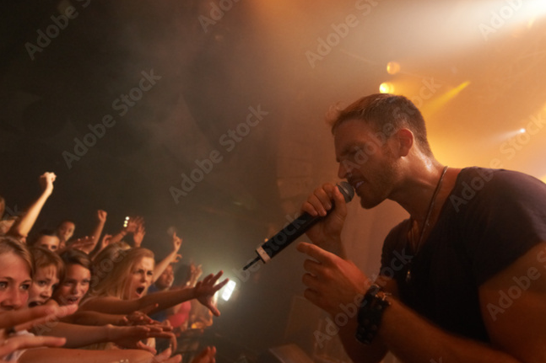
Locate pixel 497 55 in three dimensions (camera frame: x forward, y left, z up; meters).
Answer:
(6.06, -4.82, 2.72)

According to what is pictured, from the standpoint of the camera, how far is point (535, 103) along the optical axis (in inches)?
280

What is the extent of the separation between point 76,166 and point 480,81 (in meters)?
9.56

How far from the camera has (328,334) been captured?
27.2 ft

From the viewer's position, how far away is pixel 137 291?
154 inches

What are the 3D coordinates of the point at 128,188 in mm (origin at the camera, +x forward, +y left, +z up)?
(8053, 3503, -104)

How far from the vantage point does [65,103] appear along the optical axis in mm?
6960

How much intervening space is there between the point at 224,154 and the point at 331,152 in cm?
308

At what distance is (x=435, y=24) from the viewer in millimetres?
5701

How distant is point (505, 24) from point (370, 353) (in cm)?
665

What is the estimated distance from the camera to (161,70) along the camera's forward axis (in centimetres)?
752

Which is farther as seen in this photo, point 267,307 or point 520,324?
point 267,307

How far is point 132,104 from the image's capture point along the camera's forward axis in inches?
302

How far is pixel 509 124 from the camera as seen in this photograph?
8.04 meters

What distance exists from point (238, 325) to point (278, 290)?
4.74 ft

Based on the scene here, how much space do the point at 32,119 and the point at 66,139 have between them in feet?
2.30

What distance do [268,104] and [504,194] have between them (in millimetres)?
7625

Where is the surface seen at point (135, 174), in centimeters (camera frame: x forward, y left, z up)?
(812, 339, 23)

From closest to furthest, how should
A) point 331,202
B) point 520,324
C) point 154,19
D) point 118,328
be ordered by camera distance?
point 520,324 → point 331,202 → point 118,328 → point 154,19

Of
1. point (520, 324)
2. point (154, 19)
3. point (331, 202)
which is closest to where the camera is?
point (520, 324)

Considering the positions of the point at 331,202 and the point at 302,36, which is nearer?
the point at 331,202

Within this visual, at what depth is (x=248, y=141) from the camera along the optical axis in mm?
8809

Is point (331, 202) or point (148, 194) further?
point (148, 194)
